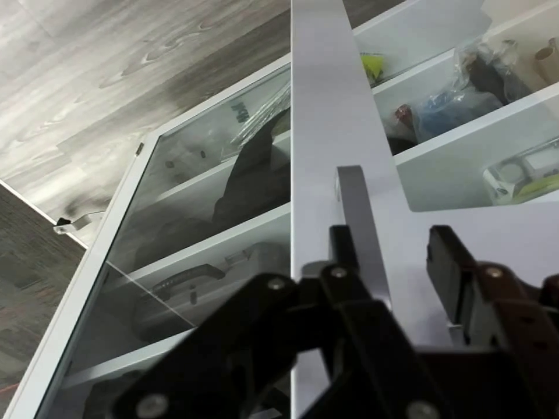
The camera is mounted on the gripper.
quick q: the point at (17, 74) under 1000 mm from the cam?
A. No
B. Yes
=> A
the depth at the point at (213, 240)?
A. 162 mm
B. 478 mm
C. 278 mm
D. 822 mm
=> D
I'd like the distance from the camera to the point at (329, 142).
A. 259 mm
B. 1801 mm
C. 494 mm
D. 943 mm
=> A
From where the camera is, is the point at (39, 188) the more distant one compared to the point at (425, 23)?
A. Yes
B. No
=> A
Depth estimate for the point at (179, 248), please.
A. 508 mm
B. 260 mm
C. 133 mm
D. 994 mm
=> D
Give me the direct distance from the point at (213, 240) to the point at (425, 23).
A. 1140 mm
B. 788 mm
C. 1648 mm
=> B
The point at (343, 344) — depth?
A. 99 mm
B. 182 mm
=> A
Could you work out the distance between the point at (17, 74) and the point at (179, 248)?
A. 832 mm
B. 426 mm
=> A
